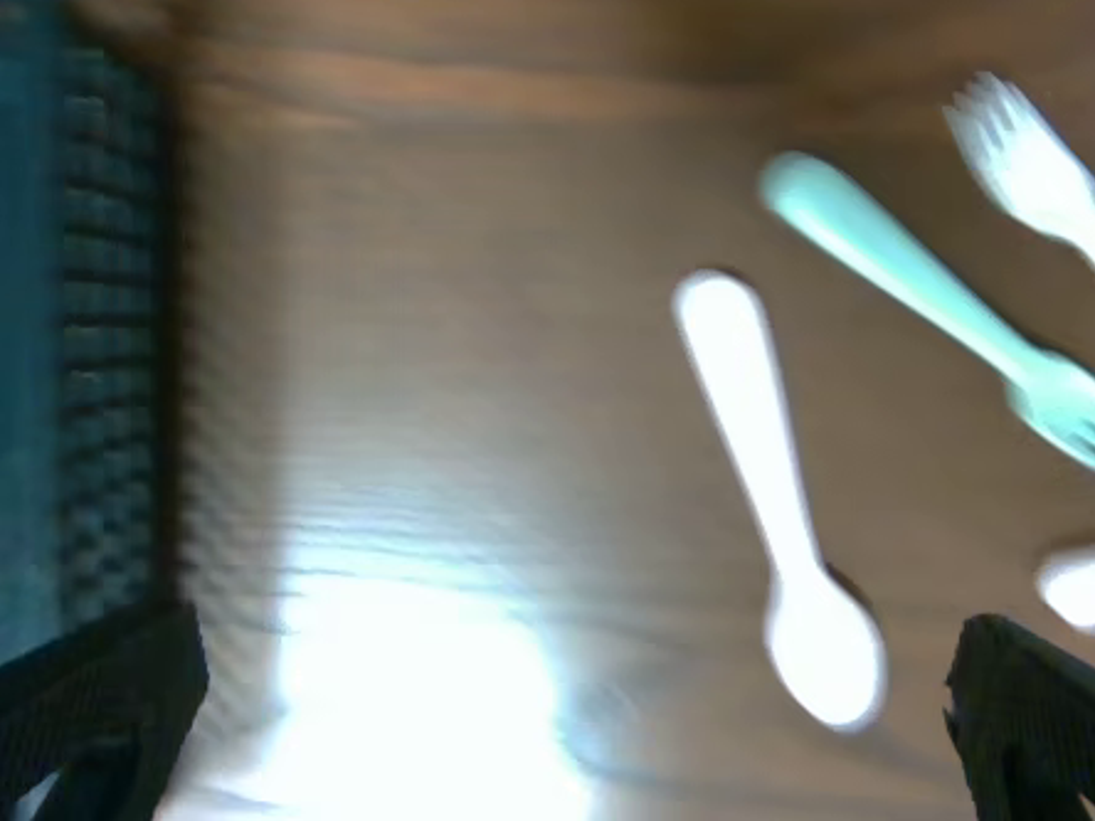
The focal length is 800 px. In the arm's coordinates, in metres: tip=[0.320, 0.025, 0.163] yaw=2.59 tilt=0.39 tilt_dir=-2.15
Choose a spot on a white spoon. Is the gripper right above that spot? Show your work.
White spoon: pixel (820, 632)
Where the gripper would land: (567, 457)
Gap right in the image ≈ 0.088 m
Gap up in the image ≈ -0.061 m
Image right, in the arm's axes = (cos(yaw), sin(yaw)) = (cos(2.59), sin(2.59)) = (-0.852, 0.524)
Image up, in the arm's axes = (-sin(yaw), cos(yaw)) = (-0.524, -0.852)
Move = gap right × image right + gap up × image up = 0.088 × (-0.852, 0.524) + (-0.061) × (-0.524, -0.852) = (-0.043, 0.098) m
Goal = tip + move = (0.320, 0.025) + (-0.043, 0.098) = (0.277, 0.123) m
Distance to move = √((-0.043)² + 0.098²) = 0.107 m
Lined up (within 0.02 m)? 0.107 ≥ 0.02, so no
